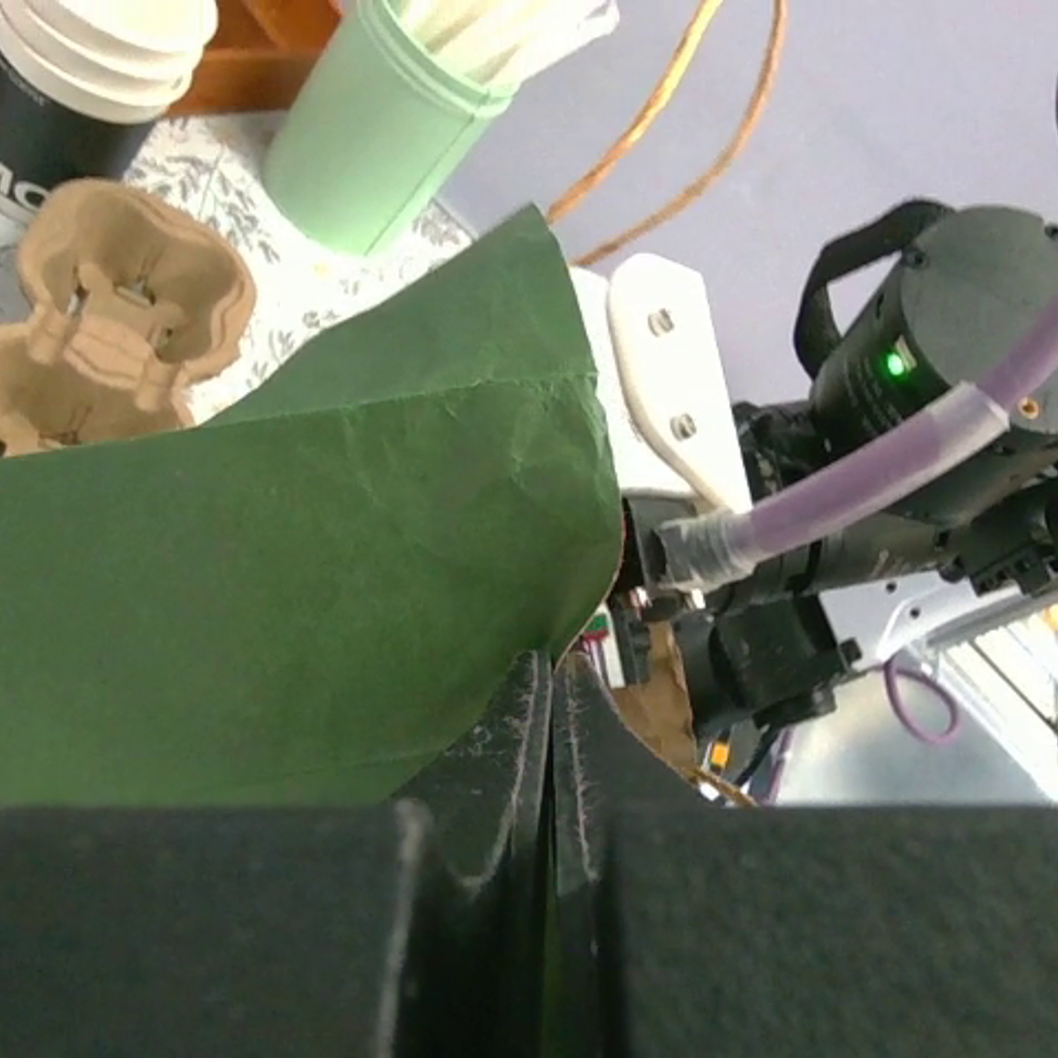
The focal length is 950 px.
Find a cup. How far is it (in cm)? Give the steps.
Pixel: (389, 120)
Edge pixels: (305, 86), (440, 185)
Size in the image = sqrt((440 - 305)^2 + (185 - 86)^2) = 167 px
Real size: about 9.9 cm
Depth = focal length * real size / size in the image = 950 * 9.9 / 167 = 56.3 cm
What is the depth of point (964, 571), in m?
0.290
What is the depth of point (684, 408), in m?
0.171
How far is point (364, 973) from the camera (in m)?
0.031
